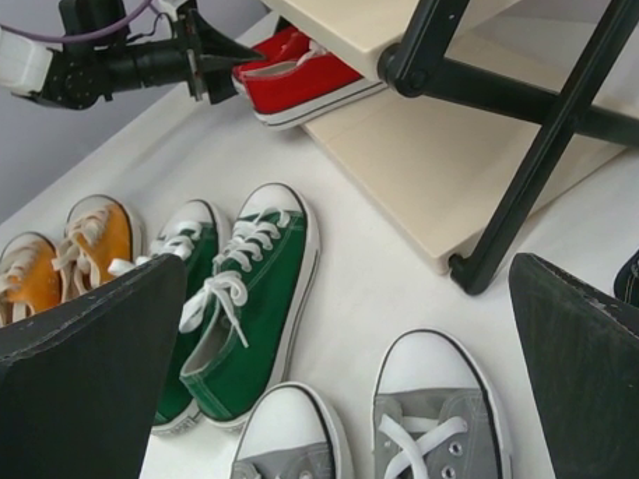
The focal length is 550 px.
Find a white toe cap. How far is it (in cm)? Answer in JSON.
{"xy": [422, 359], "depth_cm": 37.8}
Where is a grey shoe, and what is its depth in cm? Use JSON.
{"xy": [441, 433], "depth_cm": 32.4}
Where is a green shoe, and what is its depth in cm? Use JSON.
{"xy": [245, 310], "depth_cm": 44.4}
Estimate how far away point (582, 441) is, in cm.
10.4
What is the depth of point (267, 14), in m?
1.027
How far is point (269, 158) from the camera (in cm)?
68.9
